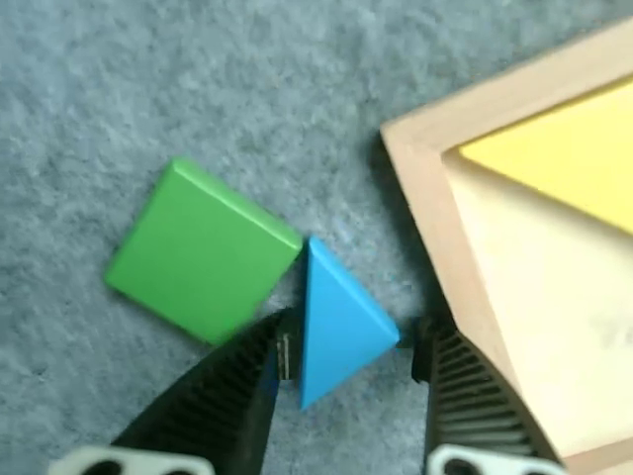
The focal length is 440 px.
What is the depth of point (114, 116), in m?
0.101
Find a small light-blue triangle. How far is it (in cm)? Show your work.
Position in the image: (348, 332)
Edge pixels: (306, 322), (396, 327)
Size in pixels = √((396 - 306)² + (327 - 322)²) = 90 px
Actual size ≈ 2.3 cm
Depth = focal length × actual size / size in pixels = 440 × 2.3 / 90 = 11.2 cm
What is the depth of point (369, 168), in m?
0.105
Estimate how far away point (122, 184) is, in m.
0.107
